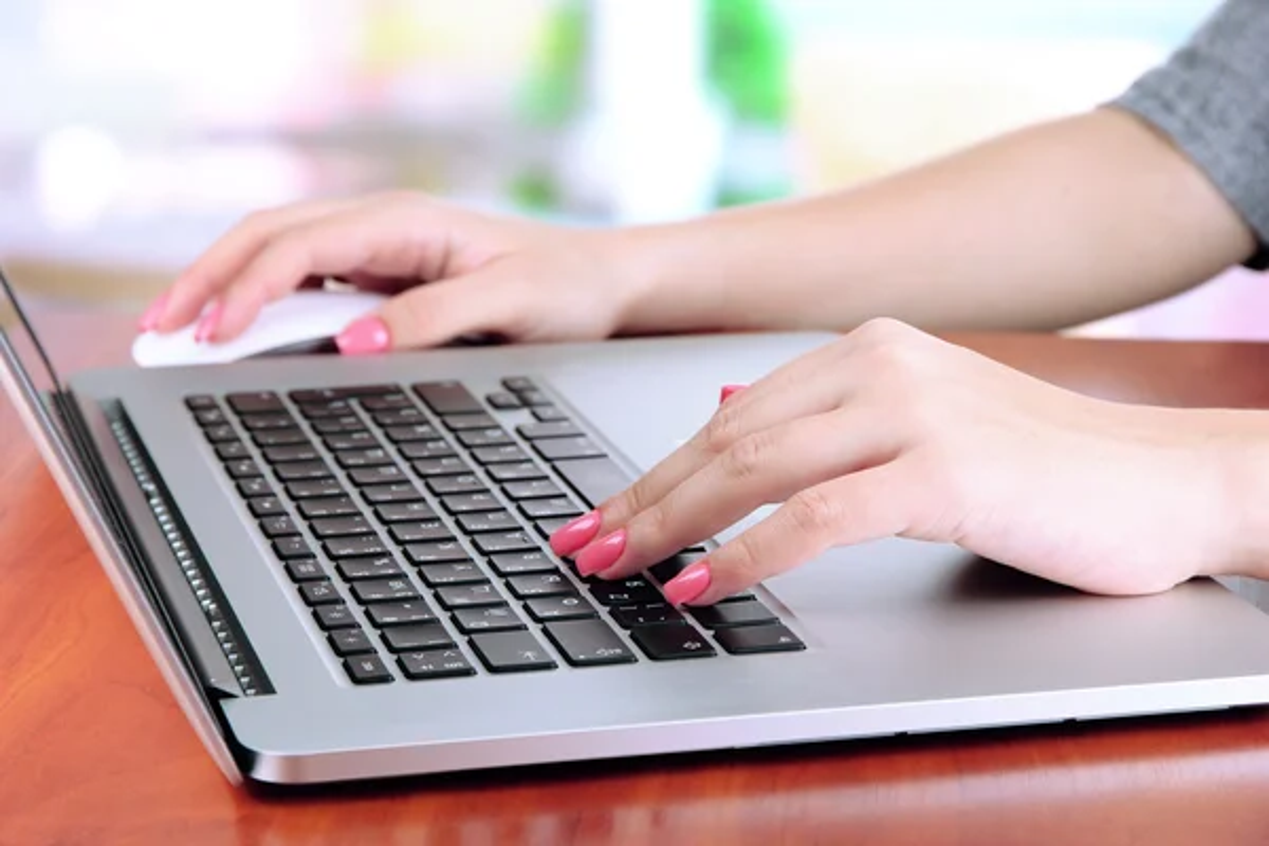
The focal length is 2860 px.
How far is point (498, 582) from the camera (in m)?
0.751
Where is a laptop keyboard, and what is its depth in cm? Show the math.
Position in the image: (453, 534)
Edges: (187, 402), (804, 648)
Apparent span = sqrt((804 - 187)^2 + (648 - 402)^2) = 664 px
Real span: about 18.4 cm
Depth = focal length * real span / apparent span = 2860 * 18.4 / 664 = 79.3 cm
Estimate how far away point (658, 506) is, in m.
0.760
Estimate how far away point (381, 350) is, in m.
0.995
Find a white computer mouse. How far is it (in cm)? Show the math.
Position in the image: (265, 333)
Edges: (134, 360), (385, 299)
Apparent span = sqrt((385 - 134)^2 + (360 - 299)^2) = 258 px
Real span: about 9.1 cm
Depth = focal length * real span / apparent span = 2860 * 9.1 / 258 = 100.9 cm
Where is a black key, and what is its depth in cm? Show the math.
Position in the image: (589, 644)
Edges: (546, 631), (633, 656)
Apparent span = sqrt((633 - 546)^2 + (656 - 631)^2) = 91 px
Real span: about 2.3 cm
Depth = focal length * real span / apparent span = 2860 * 2.3 / 91 = 72.3 cm
